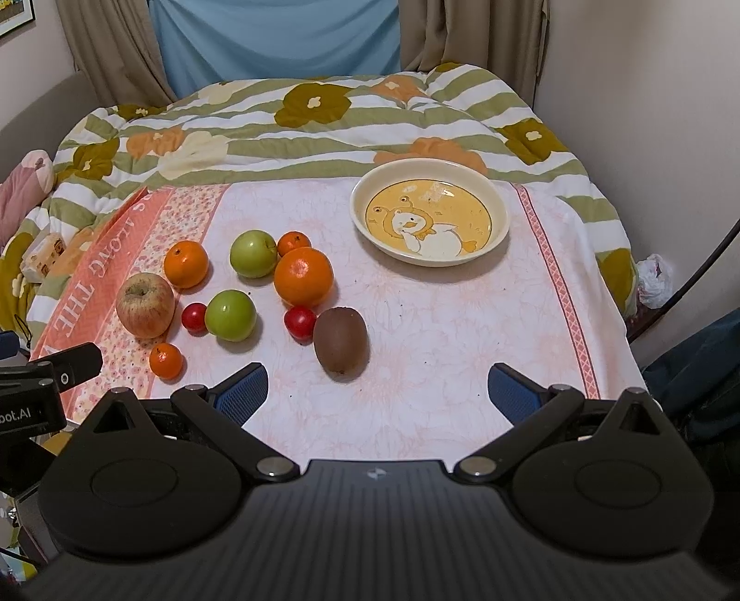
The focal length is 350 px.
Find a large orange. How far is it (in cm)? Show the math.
Position in the image: (304, 276)
Edge pixels: (303, 247), (303, 305)
Apparent size = 305 − 247 = 58 px
Actual size ≈ 5.9 cm
Distance = focal length × actual size / apparent size = 350 × 5.9 / 58 = 35.6 cm
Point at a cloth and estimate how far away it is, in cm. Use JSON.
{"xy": [499, 36], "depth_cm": 109.8}
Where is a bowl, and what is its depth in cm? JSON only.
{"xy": [428, 211], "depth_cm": 43.9}
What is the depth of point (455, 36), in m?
1.022
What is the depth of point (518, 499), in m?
0.045
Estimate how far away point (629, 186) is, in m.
0.837
